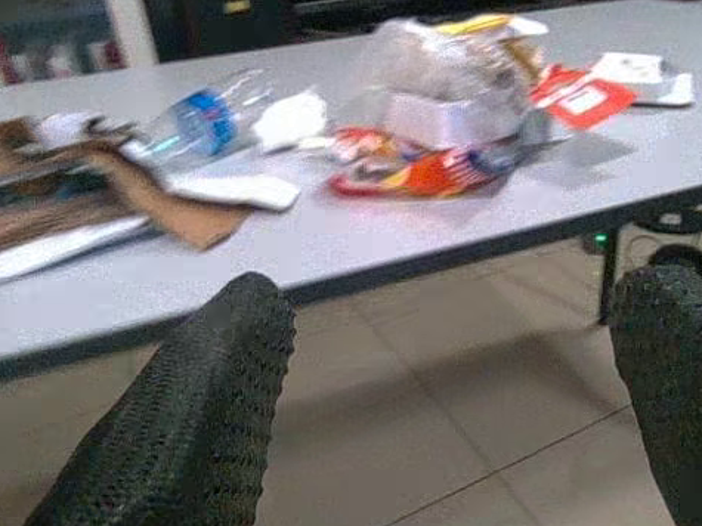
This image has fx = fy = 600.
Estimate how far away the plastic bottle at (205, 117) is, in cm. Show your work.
Real size ≈ 5.6 cm
Opposite edges: (193, 93), (224, 155)
Apparent size = √((224 - 193)² + (155 - 93)²) = 69 px
Distance from the camera = focal length · real size / apparent size = 600 · 5.6 / 69 = 48.7 cm
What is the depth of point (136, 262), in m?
0.376
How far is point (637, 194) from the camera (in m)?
0.411
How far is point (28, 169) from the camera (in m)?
0.370
